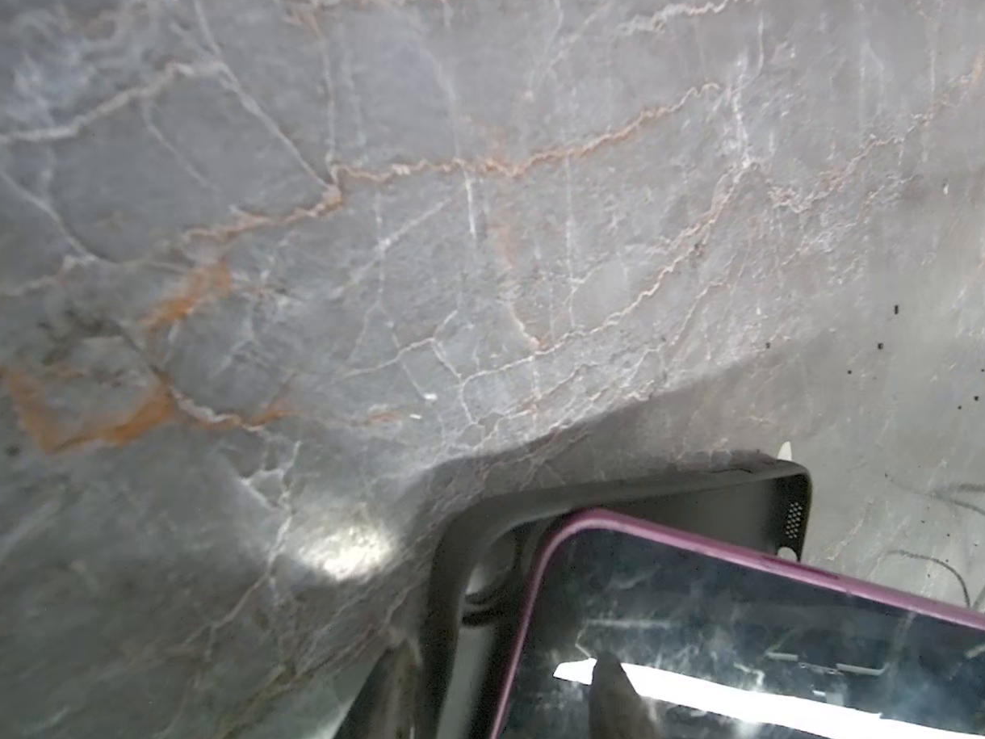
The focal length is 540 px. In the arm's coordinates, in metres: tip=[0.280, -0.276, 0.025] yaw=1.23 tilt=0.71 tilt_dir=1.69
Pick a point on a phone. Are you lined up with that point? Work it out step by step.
Phone: at (836, 696)
Going straight down, the gripper lands at: (465, 647)
Gap right in the picture ≈ 0.073 m
Gap up in the picture ≈ -0.023 m
Picture right, in the arm's axes = (cos(yaw), sin(yaw)) = (cos(1.23), sin(1.23)) = (0.334, 0.942)
Picture up, in the arm's axes = (-sin(yaw), cos(yaw)) = (-0.942, 0.334)
Move = gap right × picture right + gap up × picture up = 0.073 × (0.334, 0.942) + (-0.023) × (-0.942, 0.334) = (0.046, 0.061) m
Goal = tip + move = (0.280, -0.276) + (0.046, 0.061) = (0.326, -0.215) m
Length of the move = √(0.046² + 0.061²) = 0.076 m
Lined up (within 0.02 m)? 0.076 ≥ 0.02, so no
